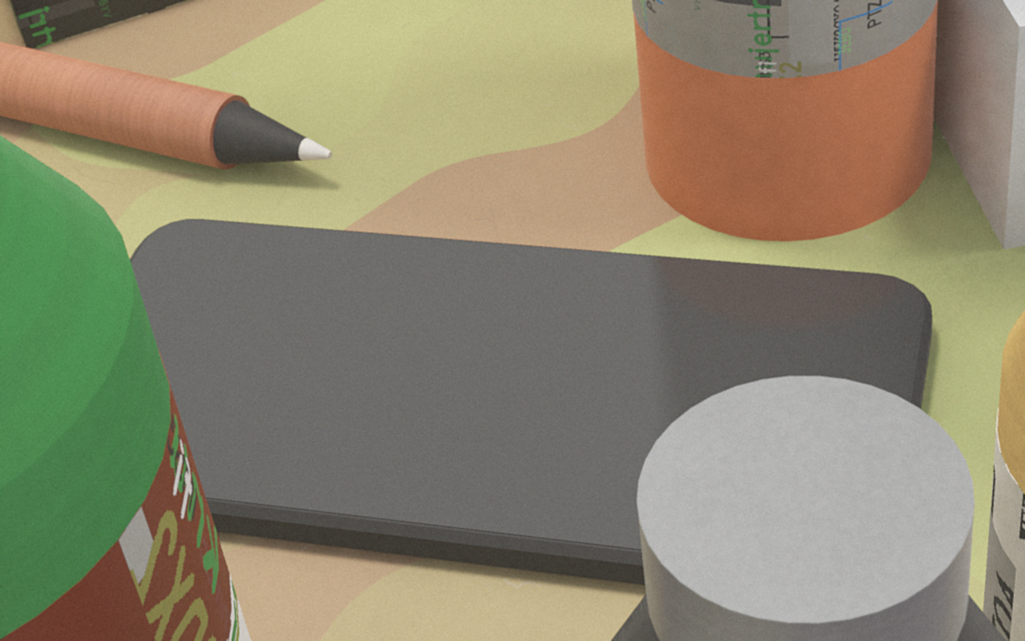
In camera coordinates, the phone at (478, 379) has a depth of 0.37 metres.
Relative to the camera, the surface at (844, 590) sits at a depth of 0.17 metres.
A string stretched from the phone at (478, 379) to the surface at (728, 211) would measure 0.07 metres.
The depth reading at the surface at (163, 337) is 0.38 metres.
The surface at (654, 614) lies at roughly 0.18 metres from the camera.
